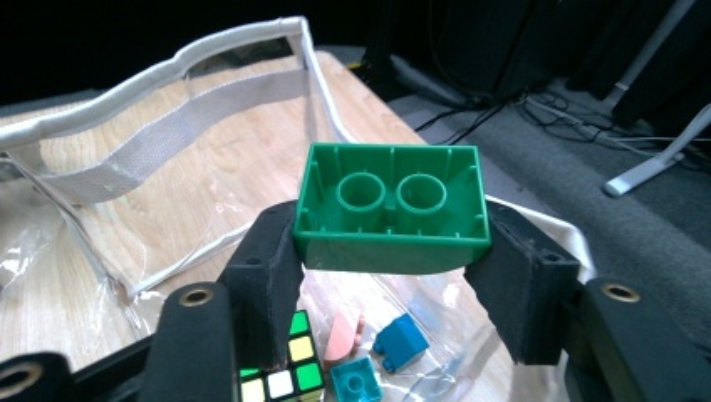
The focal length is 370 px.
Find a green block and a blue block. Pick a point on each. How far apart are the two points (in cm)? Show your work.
Green block: at (401, 221), depth ≈ 8.8 cm
Blue block: at (401, 344), depth ≈ 28.7 cm
Difference in the image plane ≈ 11.1 cm
Depth difference = 28.7 - 8.8 = 19.9 cm
Total distance = √(difference in the image plane² + depth difference²) = √(11.1² + 19.9²) = 22.8 cm
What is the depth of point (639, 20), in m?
1.55
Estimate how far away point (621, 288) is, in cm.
6.0
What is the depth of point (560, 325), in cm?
6.6
